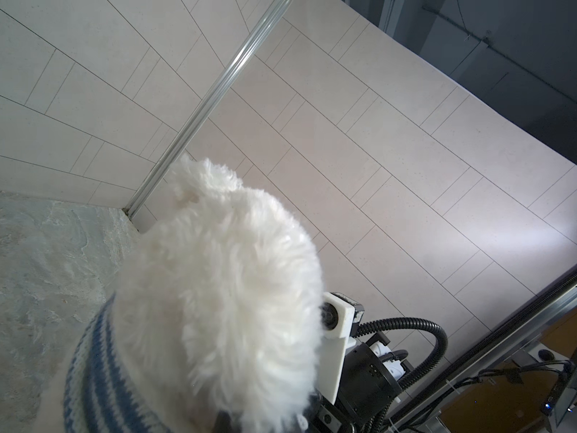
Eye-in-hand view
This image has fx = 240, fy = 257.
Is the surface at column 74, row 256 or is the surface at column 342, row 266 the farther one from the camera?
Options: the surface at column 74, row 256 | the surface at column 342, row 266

the surface at column 342, row 266

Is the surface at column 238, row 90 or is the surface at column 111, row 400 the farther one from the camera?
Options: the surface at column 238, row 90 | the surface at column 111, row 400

the surface at column 238, row 90

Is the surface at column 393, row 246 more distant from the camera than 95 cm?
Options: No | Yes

No

